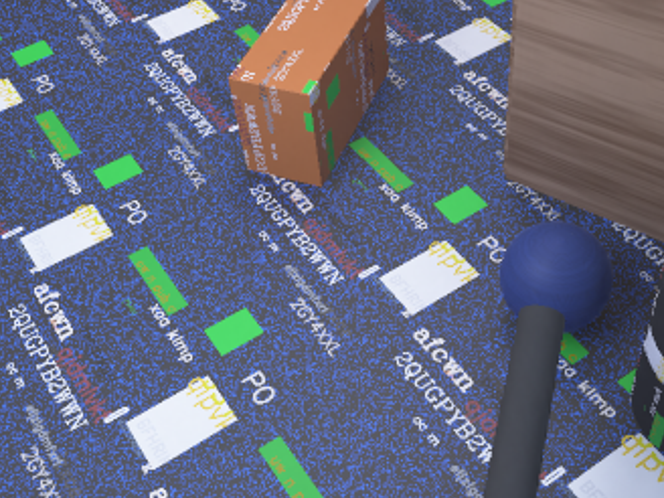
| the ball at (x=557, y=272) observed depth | 532 mm |
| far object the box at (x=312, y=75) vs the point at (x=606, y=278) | the box at (x=312, y=75) |
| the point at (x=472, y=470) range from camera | 526 mm |
